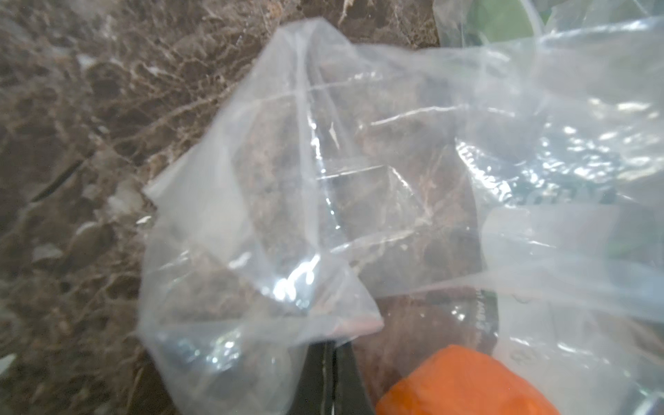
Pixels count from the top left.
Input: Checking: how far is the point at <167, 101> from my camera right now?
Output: 9.5 cm.
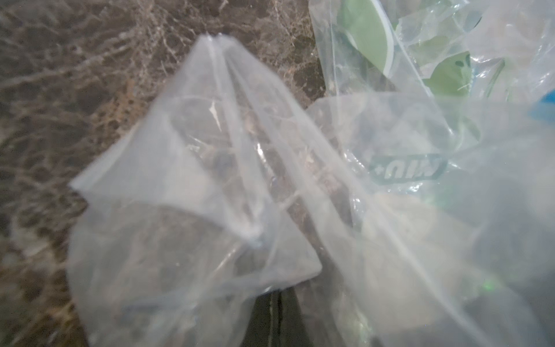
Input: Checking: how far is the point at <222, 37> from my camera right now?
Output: 11.8 cm.
